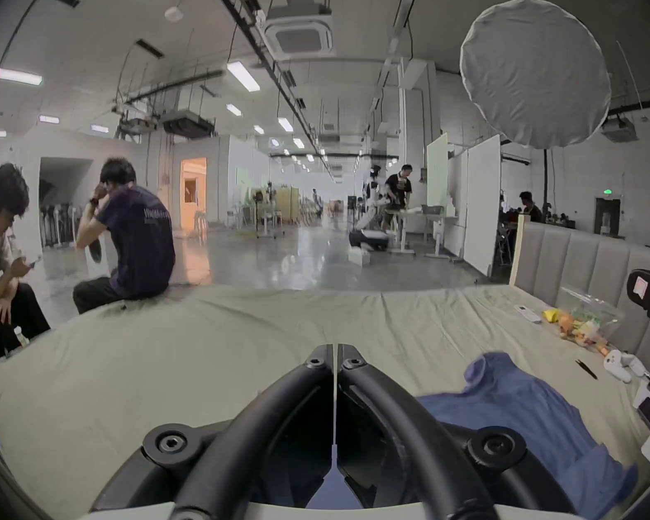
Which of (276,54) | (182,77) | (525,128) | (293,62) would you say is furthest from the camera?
(293,62)

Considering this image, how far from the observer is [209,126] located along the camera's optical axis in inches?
231.40

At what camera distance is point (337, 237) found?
17.284ft

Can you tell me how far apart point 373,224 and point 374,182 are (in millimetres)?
777

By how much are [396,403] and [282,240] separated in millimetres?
5130

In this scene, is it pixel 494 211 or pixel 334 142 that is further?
pixel 334 142

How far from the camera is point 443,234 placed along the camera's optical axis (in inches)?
162.85

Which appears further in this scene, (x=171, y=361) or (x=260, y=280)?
(x=260, y=280)

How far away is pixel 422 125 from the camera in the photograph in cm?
505.6

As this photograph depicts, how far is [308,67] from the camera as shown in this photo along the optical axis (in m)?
5.148

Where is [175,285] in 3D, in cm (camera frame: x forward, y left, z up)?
(105.3, 76.6, -14.0)

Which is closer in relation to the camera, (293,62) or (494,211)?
(494,211)

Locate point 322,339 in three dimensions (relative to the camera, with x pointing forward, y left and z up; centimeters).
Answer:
(66.9, 1.0, -23.6)

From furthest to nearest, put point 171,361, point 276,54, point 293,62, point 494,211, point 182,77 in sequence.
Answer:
point 293,62 > point 182,77 > point 276,54 > point 494,211 > point 171,361

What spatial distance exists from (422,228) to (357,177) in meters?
2.711

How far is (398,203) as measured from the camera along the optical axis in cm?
404.6

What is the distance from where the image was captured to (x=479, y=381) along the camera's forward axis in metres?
0.407

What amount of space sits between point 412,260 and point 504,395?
3305 mm

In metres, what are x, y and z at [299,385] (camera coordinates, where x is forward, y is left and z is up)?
(0.077, 0.009, -0.045)

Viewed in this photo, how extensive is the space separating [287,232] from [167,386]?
5.706 metres

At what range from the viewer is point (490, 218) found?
2.403 metres

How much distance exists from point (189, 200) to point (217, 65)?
13.566 feet

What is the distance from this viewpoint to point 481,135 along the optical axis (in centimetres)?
551.3
